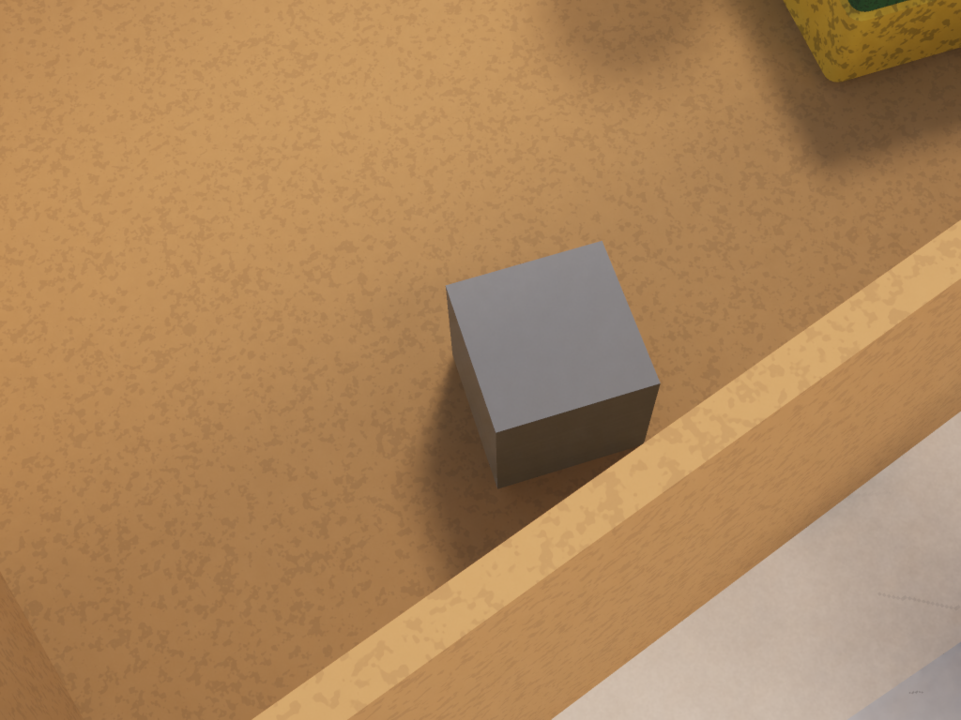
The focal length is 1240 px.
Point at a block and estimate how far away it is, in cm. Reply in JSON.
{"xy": [551, 363], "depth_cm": 23.5}
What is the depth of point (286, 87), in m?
0.304
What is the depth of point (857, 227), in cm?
28.4
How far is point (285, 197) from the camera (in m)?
0.290
